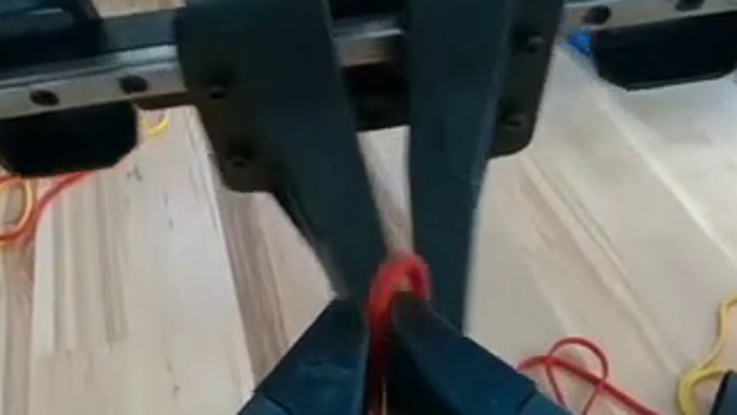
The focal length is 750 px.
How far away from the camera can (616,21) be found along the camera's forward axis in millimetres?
165

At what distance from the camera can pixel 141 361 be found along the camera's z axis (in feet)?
0.977

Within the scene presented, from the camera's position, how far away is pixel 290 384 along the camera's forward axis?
7.4cm

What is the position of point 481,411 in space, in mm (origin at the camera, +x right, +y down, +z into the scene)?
(10, 19, 70)

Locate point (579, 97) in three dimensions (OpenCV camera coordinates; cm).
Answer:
(12.0, -6.3, 43.7)

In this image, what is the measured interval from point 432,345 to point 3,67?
0.392ft

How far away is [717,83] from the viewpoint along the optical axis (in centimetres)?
45.3

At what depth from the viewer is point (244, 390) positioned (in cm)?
29.2

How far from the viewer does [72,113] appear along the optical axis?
0.584 feet

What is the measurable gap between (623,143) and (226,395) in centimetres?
25.1

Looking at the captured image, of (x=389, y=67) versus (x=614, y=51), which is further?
(x=614, y=51)

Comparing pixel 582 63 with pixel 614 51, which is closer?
pixel 614 51

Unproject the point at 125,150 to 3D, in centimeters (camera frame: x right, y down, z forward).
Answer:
(-6.2, -1.5, 18.5)

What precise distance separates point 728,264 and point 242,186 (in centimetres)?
26.7

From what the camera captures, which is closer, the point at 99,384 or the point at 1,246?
the point at 99,384

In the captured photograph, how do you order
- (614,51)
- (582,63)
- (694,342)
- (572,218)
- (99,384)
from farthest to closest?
(582,63)
(572,218)
(694,342)
(99,384)
(614,51)

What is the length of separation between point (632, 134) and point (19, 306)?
323 mm

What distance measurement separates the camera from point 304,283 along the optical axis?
0.331 m

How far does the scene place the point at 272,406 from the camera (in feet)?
0.225

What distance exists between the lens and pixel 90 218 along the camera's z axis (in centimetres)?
35.2

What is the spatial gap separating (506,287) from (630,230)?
7.4 centimetres

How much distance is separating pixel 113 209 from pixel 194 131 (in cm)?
6.8

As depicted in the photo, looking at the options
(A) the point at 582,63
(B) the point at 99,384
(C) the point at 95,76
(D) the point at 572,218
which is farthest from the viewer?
(A) the point at 582,63
